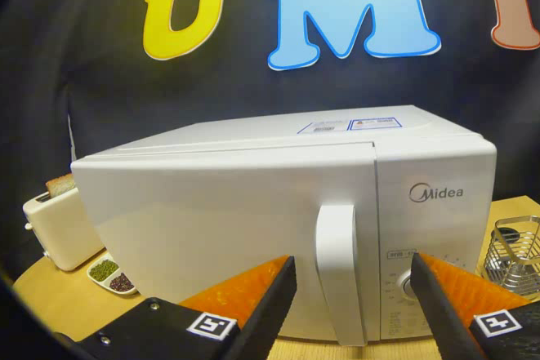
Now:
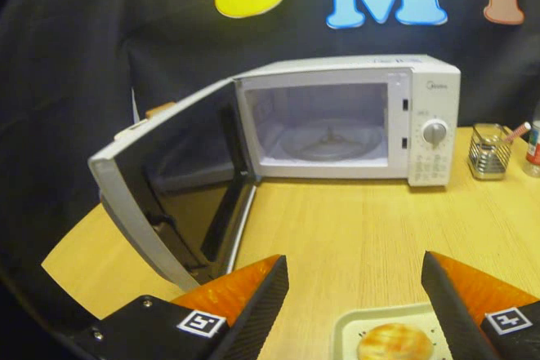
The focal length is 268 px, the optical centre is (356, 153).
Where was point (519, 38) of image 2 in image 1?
[539, 69]
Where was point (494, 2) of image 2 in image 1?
[503, 19]
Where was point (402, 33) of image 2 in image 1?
[376, 71]
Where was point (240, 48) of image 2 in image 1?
[168, 99]
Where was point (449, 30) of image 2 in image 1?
[445, 62]
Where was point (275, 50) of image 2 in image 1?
[205, 102]
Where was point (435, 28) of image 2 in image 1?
[425, 59]
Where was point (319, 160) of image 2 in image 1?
hidden
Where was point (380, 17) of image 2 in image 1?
[342, 49]
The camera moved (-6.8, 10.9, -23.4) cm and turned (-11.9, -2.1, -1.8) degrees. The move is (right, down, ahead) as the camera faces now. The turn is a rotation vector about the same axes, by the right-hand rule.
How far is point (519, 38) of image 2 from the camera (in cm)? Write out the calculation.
In image 1: (539, 69)
Lens distortion: too large to triangulate
Estimated depth ≈ 60.9 cm
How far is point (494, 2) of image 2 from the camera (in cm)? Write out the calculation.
In image 1: (503, 19)
Lens distortion: too large to triangulate
Estimated depth ≈ 57.2 cm
